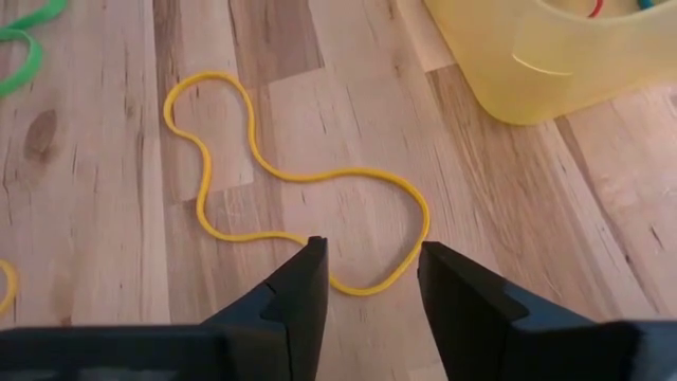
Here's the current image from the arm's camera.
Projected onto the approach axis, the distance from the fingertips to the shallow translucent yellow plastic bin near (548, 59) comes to 1.0 centimeters.
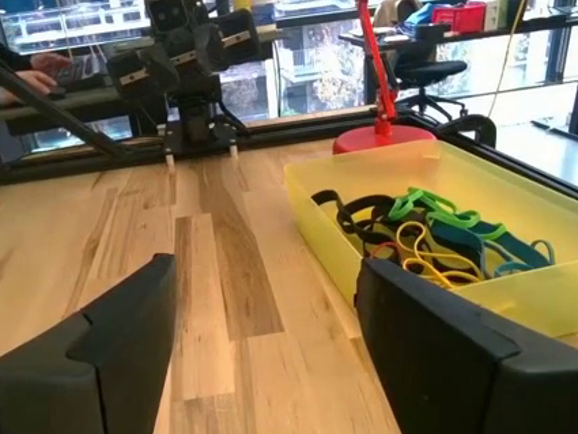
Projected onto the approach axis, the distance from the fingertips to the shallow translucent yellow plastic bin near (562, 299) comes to 14.4 centimeters.
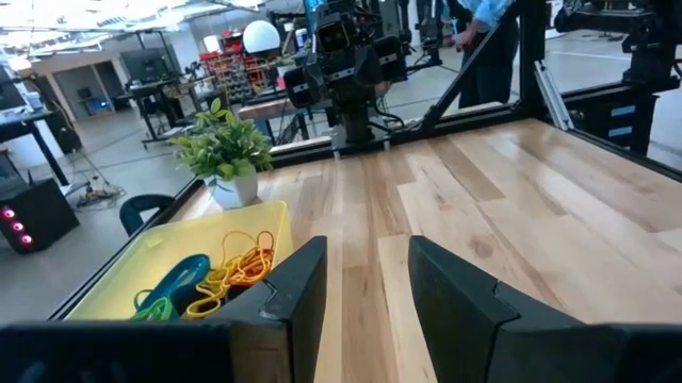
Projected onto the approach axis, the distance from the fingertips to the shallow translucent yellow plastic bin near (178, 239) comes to 29.5 centimeters.
